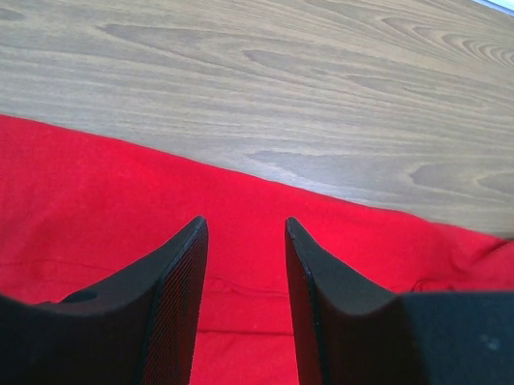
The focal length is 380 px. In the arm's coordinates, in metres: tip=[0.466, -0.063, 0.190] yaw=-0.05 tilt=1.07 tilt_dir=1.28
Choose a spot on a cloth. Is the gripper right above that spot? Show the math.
Cloth: pixel (62, 205)
Spot straight below the gripper: (166, 228)
Gap right in the picture ~ -0.075 m
Gap up in the picture ~ 0.015 m
Picture right, in the arm's axes = (cos(yaw), sin(yaw)) = (cos(-0.05), sin(-0.05)) = (0.999, -0.050)
Picture up, in the arm's axes = (-sin(yaw), cos(yaw)) = (0.050, 0.999)
Move = gap right * picture right + gap up * picture up = -0.075 * (0.999, -0.050) + 0.015 * (0.050, 0.999) = (-0.074, 0.019) m
Goal = tip + move = (0.466, -0.063) + (-0.074, 0.019) = (0.392, -0.044) m
Length of the move = sqrt((-0.074)**2 + 0.019**2) = 0.076 m
Lined up (within 0.02 m)? 0.076 >= 0.02, so no
